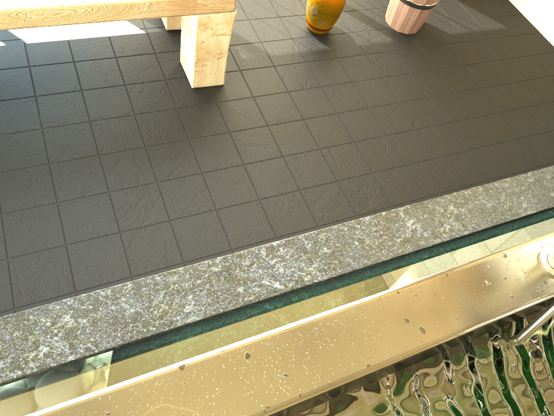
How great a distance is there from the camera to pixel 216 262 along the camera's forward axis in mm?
1390

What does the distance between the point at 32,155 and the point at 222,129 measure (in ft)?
2.12

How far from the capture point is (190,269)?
136cm

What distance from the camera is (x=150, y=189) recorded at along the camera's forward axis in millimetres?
1578

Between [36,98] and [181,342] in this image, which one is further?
[36,98]

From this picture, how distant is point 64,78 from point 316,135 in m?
0.96

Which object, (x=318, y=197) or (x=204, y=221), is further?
(x=318, y=197)

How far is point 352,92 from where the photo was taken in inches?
80.4

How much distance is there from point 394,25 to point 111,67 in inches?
53.4

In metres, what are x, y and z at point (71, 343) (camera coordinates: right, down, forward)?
(-0.51, 0.35, 1.19)

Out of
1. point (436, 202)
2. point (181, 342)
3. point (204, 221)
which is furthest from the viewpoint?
point (436, 202)

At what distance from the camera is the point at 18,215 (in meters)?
1.44

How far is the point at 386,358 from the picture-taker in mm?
623

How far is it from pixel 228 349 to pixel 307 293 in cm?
89

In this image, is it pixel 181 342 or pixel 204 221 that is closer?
pixel 181 342

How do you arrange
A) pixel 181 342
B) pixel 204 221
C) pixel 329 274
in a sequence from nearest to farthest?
pixel 181 342, pixel 329 274, pixel 204 221

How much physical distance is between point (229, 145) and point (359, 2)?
1.21 meters

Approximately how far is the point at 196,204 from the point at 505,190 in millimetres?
1136

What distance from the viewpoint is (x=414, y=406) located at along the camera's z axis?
71cm

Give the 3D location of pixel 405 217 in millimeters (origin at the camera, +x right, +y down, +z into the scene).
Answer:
(434, 57, 1619)

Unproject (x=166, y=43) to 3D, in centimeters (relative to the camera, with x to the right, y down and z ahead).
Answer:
(-46, -65, 198)

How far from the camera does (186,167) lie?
5.43 ft

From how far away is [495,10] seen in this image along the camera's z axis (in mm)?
2655
